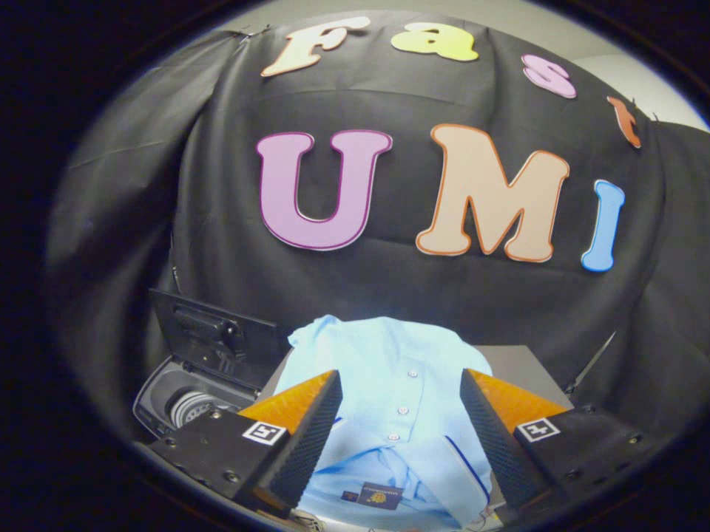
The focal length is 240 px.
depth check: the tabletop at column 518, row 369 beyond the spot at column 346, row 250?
no
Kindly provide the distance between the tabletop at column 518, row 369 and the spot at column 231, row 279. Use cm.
approximately 67.3 cm
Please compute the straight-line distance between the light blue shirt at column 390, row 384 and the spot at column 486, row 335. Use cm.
approximately 41.5 cm
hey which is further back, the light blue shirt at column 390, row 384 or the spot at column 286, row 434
the light blue shirt at column 390, row 384
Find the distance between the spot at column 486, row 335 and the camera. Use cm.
approximately 50.3 cm
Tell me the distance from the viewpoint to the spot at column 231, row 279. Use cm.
approximately 59.9 cm
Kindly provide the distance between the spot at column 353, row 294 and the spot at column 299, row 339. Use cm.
approximately 26.2 cm
